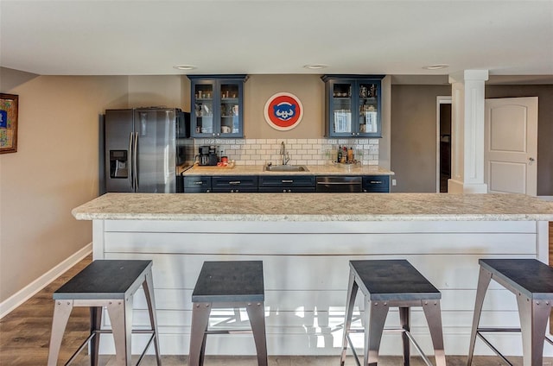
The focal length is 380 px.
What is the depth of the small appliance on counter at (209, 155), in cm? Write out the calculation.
Edge pixels: (197, 156), (218, 156)
Real span ≈ 28.6 cm
Apparent span = 218 - 197 = 21 px
Distance from the camera = focal length × real span / apparent span = 380 × 28.6 / 21 = 517.5 cm
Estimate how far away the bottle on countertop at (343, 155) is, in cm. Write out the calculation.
Edge pixels: (343, 145), (344, 163)
Real span ≈ 24.6 cm
Apparent span = √((344 - 343)² + (163 - 145)²) = 18 px
Distance from the camera = focal length × real span / apparent span = 380 × 24.6 / 18 = 519.3 cm
